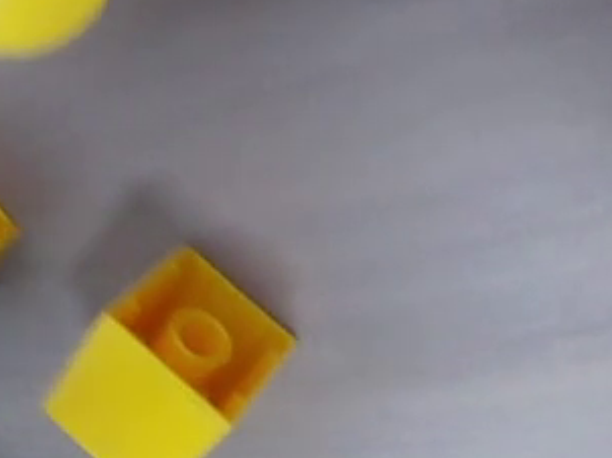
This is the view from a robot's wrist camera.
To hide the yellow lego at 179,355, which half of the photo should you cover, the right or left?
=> left
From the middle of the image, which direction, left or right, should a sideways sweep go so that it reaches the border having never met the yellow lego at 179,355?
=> right
